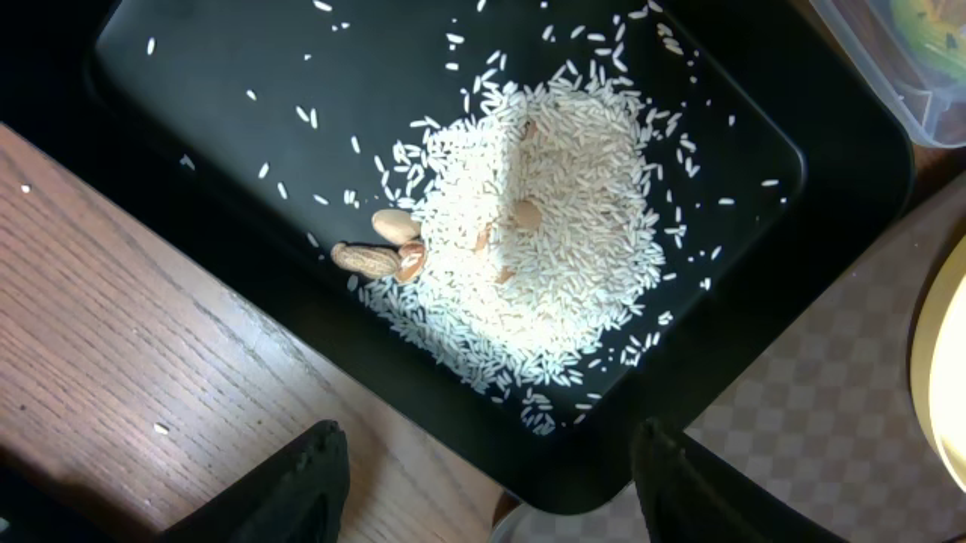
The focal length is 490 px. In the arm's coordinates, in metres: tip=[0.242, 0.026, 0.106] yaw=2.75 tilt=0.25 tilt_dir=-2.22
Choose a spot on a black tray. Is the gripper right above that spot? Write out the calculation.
Black tray: pixel (817, 136)
Going straight down, the gripper lands at: (467, 294)
Gap right in the picture ≈ 0.135 m
Gap up in the picture ≈ 0.066 m
Picture right, in the arm's axes = (cos(yaw), sin(yaw)) = (cos(2.75), sin(2.75)) = (-0.924, 0.382)
Picture up, in the arm's axes = (-sin(yaw), cos(yaw)) = (-0.382, -0.924)
Move = gap right * picture right + gap up * picture up = 0.135 * (-0.924, 0.382) + 0.066 * (-0.382, -0.924) = (-0.150, -0.009) m
Goal = tip + move = (0.242, 0.026) + (-0.150, -0.009) = (0.092, 0.017) m
Distance to move = sqrt((-0.150)^2 + (-0.009)^2) = 0.150 m
Lined up (within 0.02 m)? 0.150 >= 0.02, so no
